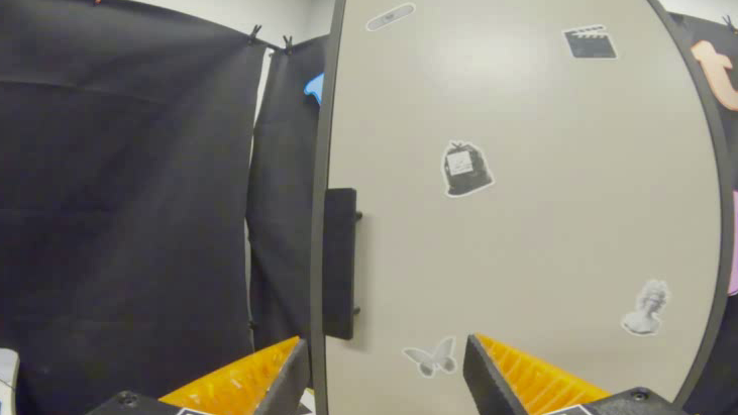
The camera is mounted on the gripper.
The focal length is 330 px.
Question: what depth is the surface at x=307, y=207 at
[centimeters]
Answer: About 98.8 cm from the camera.

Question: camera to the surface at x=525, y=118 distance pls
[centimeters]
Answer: 23.7 cm, roughly.

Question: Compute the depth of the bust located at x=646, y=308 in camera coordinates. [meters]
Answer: It's roughly 0.169 m from the lens.

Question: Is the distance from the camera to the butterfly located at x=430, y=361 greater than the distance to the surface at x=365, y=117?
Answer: nope

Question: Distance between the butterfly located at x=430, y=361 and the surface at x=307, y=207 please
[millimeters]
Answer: They're about 790 mm apart.

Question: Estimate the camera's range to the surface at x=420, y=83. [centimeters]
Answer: It's 29.2 cm away.

